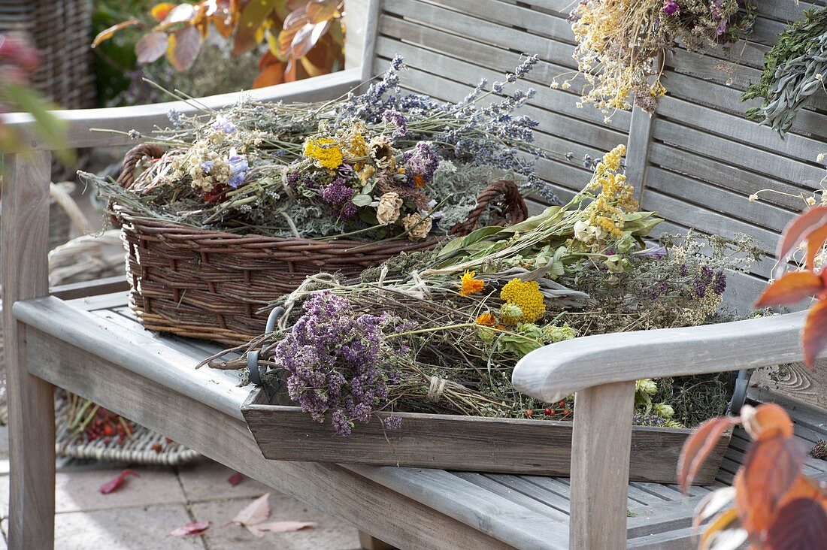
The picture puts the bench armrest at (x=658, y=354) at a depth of 1.56 m.
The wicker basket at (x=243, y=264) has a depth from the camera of 2.04 m.
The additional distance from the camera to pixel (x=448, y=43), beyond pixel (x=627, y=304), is 0.55 m.
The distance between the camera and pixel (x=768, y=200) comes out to 2.08 m.
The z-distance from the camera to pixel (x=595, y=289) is 2.02 m.
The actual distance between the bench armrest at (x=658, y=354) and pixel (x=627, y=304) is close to 0.44 m.
